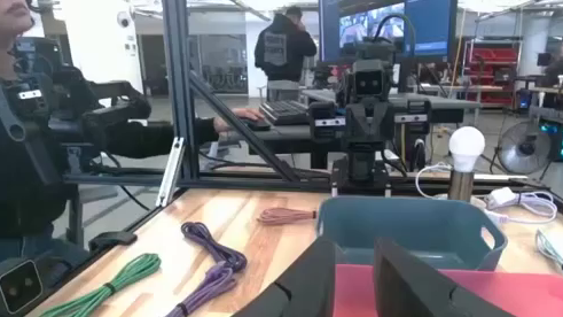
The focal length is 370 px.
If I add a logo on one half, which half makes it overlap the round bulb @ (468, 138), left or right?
Right
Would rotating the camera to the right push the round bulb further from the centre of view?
No
